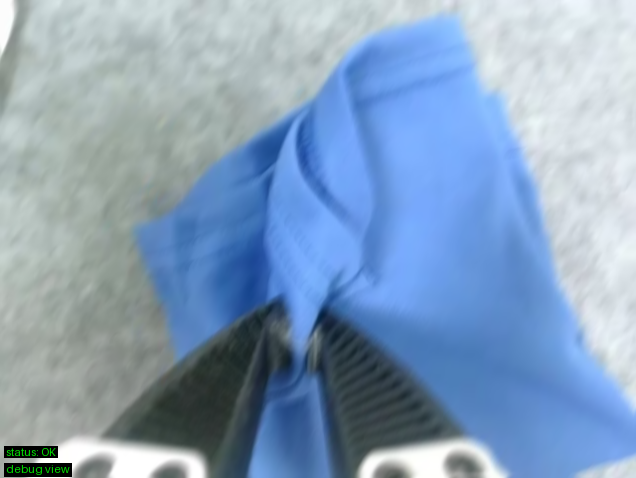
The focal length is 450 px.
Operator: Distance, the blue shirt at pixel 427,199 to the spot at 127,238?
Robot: Somewhere around 114 mm.
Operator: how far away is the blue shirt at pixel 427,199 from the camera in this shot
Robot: About 161 mm from the camera.
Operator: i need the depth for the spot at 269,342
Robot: About 119 mm.
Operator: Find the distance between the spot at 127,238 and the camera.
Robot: Roughly 172 mm from the viewpoint.
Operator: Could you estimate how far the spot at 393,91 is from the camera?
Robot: 159 mm, roughly.
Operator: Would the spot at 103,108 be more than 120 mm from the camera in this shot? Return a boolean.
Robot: true
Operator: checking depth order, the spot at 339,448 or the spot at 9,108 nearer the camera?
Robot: Looks like the spot at 339,448.
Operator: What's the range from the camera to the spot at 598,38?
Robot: Its depth is about 203 mm.
